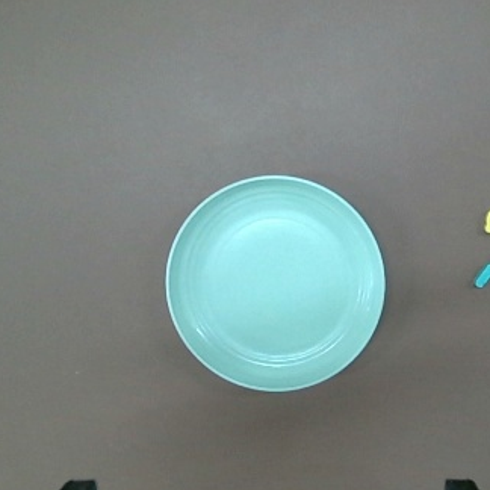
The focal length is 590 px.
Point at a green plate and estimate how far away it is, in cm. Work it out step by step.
Pixel: (277, 282)
Edge pixels: (227, 186), (324, 381)
Span in the image = sqrt((324 - 227)^2 + (381 - 186)^2) = 218 px
Real span ≈ 19.9 cm
Distance = focal length * real span / span in the image = 590 * 19.9 / 218 = 53.9 cm
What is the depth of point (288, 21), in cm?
52.3
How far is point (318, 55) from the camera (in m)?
0.53
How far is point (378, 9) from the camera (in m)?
0.52
